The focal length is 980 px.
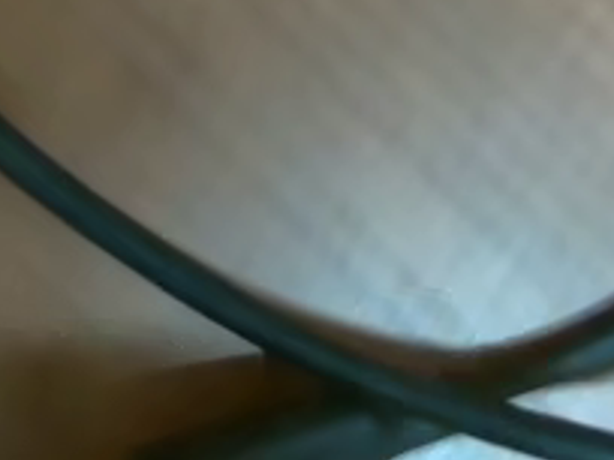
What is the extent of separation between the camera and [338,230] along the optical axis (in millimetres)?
105

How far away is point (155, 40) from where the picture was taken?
0.101 metres

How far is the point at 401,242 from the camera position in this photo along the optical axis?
0.351 feet

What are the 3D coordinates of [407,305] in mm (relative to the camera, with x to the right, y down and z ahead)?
(10, 8, 107)

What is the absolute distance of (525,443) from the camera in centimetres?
10.7

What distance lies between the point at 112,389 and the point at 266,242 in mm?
22

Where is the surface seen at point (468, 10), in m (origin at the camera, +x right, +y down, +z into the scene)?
(0.017, -0.023, 0.109)

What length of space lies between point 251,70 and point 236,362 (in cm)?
3.1

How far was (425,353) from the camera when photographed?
108 millimetres

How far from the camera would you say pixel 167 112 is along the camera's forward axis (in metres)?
0.101

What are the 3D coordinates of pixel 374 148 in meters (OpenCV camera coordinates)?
(0.007, -0.009, 0.106)

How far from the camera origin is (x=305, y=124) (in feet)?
0.343

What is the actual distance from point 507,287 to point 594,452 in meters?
0.020

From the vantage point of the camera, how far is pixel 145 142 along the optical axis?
0.101 metres

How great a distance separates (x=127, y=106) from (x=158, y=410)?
0.104 feet

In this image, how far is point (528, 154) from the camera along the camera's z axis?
110 millimetres
